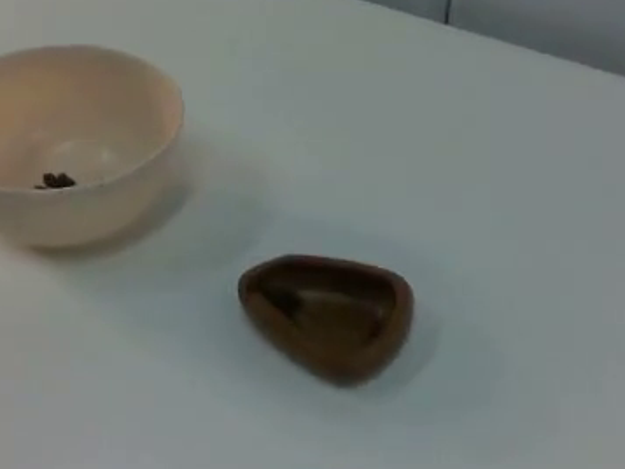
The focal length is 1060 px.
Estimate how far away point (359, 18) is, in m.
0.812
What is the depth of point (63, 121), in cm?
66.5
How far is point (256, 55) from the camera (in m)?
0.772
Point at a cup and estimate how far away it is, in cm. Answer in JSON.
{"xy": [326, 315], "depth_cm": 56.9}
